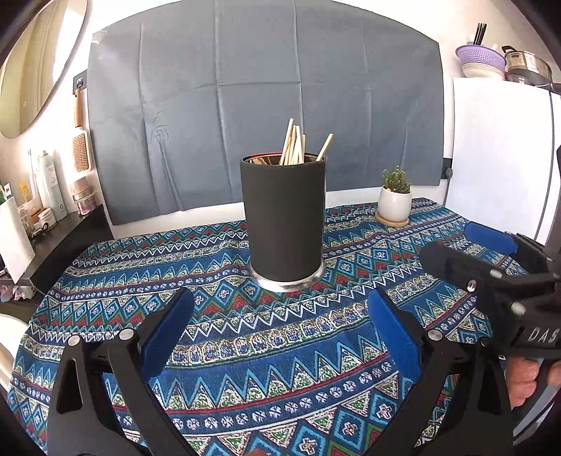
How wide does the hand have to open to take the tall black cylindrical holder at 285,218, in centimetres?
To fit around the tall black cylindrical holder at 285,218, the fingers should spread 9.7 centimetres.

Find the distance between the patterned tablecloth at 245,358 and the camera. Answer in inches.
In this image, the depth of the patterned tablecloth at 245,358 is roughly 7.5 inches.

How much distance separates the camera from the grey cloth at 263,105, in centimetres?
From the lens, the grey cloth at 263,105 is about 46.5 centimetres away.

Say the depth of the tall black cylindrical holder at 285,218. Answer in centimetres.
Along the camera's viewing axis, the tall black cylindrical holder at 285,218 is 24.3 centimetres out.

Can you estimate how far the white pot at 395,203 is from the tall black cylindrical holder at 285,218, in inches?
The distance of the tall black cylindrical holder at 285,218 from the white pot at 395,203 is about 11.6 inches.

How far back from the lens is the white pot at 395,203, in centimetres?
The white pot at 395,203 sits 41.0 centimetres from the camera.

